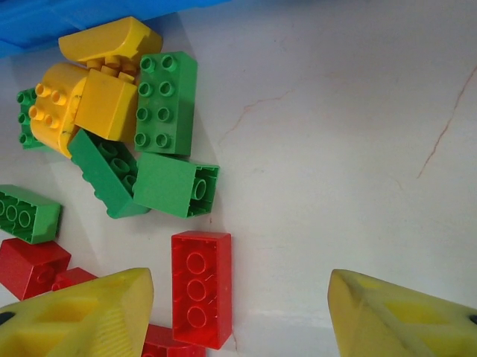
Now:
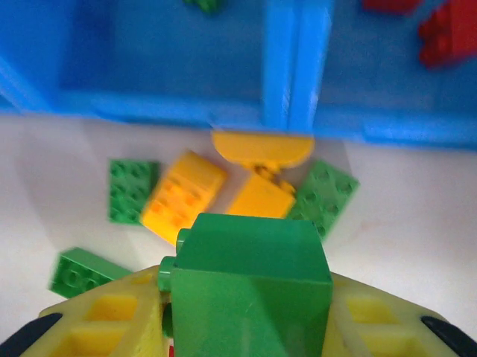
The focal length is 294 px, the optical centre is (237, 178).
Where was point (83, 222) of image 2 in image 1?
[19, 162]
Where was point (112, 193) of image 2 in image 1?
[20, 119]
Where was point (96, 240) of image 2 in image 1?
[29, 177]
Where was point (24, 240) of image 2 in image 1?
out of view
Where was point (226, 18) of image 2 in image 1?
out of view
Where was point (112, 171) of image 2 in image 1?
[20, 100]
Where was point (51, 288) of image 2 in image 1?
out of view
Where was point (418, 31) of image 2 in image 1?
out of view
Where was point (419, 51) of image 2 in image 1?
out of view
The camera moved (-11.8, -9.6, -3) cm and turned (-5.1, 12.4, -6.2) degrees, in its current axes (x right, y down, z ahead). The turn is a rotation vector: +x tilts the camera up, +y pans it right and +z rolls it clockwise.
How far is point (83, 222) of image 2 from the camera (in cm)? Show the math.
Match in image 1: (19, 162)
Lens distortion: small
With the camera's turn undone = (19, 162) rotated by (5.1, -12.4, 6.2) degrees = (-99, 96)
Shift in x = -99 - 83 = -182 px
Pixels from centre = -99 - 237 = -336 px
Depth = (focal length * move right - pixels from centre * move ahead) / shift = (294 * (-11.8) - (-336) * (-3)) / (-182) = (-3469.2 - 1008) / (-182) = -4477.2 / (-182) = 24.6 cm
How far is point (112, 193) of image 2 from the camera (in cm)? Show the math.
Match in image 1: (20, 119)
Lens distortion: small
With the camera's turn undone = (20, 119) rotated by (5.1, -12.4, 6.2) degrees = (-96, 41)
Shift in x = -96 - 112 = -208 px
Pixels from centre = -96 - 237 = -333 px
Depth = (focal length * move right - pixels from centre * move ahead) / shift = (294 * (-11.8) - (-333) * (-3)) / (-208) = (-3469.2 - 999) / (-208) = -4468.2 / (-208) = 21.5 cm
